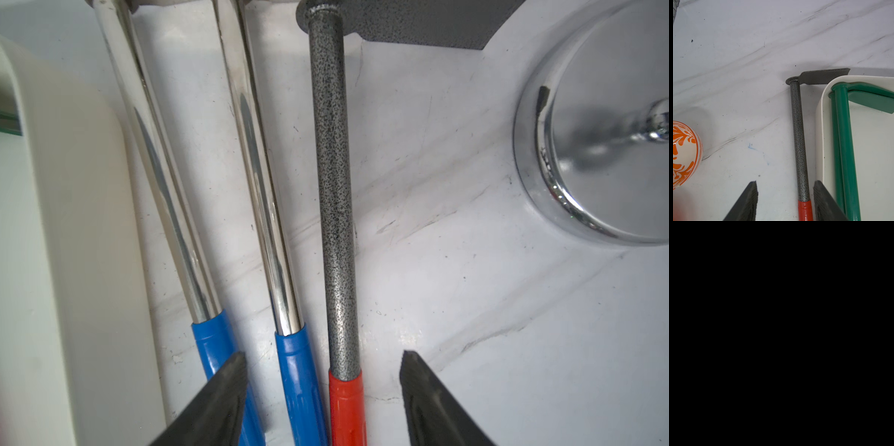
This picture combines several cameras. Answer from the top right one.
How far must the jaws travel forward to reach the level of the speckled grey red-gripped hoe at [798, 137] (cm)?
14.8 cm

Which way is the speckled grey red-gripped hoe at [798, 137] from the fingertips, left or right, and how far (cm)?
right: 3.9 cm

